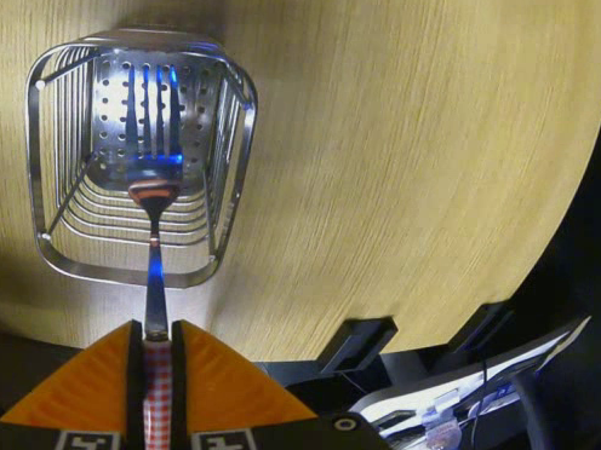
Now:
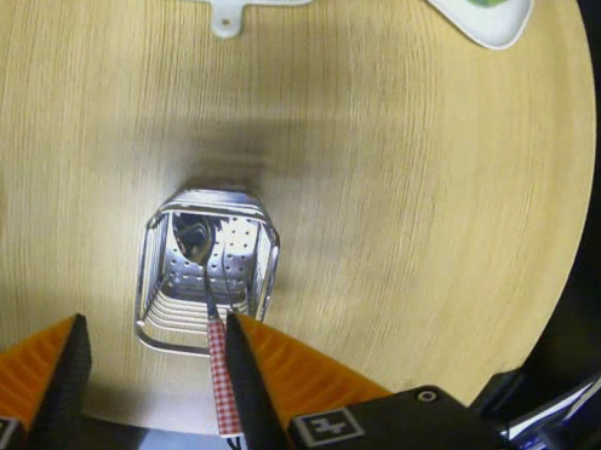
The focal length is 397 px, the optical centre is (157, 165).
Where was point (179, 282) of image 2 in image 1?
[114, 163]
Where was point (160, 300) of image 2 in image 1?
[85, 191]
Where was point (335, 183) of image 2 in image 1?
[323, 40]
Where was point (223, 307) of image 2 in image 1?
[171, 209]
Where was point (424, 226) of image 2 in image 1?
[432, 111]
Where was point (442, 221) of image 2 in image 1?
[453, 108]
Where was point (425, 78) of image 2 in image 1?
out of view
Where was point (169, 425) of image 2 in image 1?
hidden
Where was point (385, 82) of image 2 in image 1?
out of view
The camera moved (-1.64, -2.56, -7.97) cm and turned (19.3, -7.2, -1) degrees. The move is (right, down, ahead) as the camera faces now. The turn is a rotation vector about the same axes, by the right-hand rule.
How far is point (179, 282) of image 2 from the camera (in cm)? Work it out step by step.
In image 1: (114, 163)
Lens distortion: too large to triangulate
Depth by eye ≈ 29.6 cm
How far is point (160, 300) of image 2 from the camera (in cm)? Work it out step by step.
In image 1: (85, 191)
Lens distortion: too large to triangulate
Depth by eye ≈ 28.0 cm
